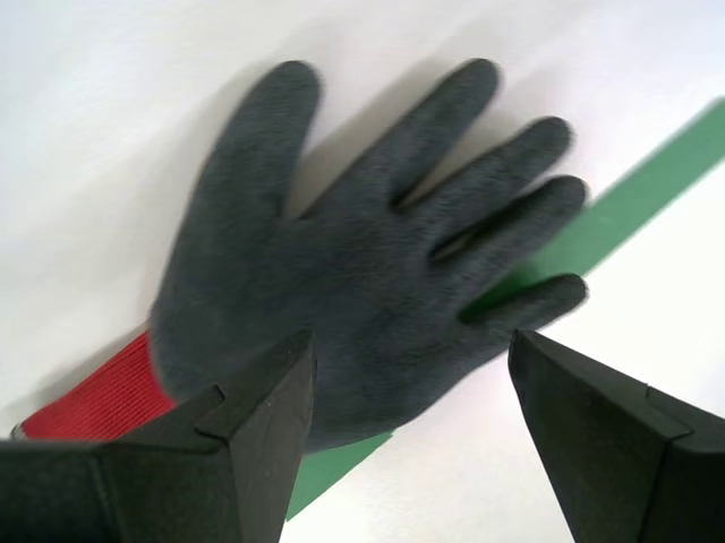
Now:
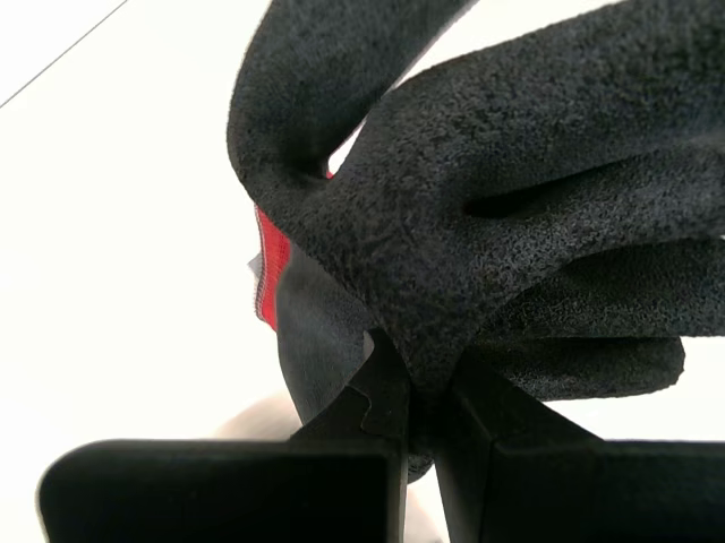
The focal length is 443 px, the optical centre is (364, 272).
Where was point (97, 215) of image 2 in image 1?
out of view
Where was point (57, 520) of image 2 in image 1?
on the gripper
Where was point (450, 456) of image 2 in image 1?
on the gripper
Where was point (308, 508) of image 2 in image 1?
on the gripper
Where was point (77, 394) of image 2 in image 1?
out of view
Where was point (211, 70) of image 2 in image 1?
out of view
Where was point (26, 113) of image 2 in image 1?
out of view
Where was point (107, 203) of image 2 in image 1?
out of view
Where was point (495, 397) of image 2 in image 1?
on the gripper
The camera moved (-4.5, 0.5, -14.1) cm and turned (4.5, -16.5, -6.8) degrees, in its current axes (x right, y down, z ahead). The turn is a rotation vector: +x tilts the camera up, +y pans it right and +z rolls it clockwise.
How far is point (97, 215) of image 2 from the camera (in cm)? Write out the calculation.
Same point in image 1: out of view, so can't triangulate
Depth by eye ≈ 35.1 cm
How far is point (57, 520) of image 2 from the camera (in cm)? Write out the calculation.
Same point in image 1: it moves with the camera, so can't triangulate
Depth by eye ≈ 3.6 cm
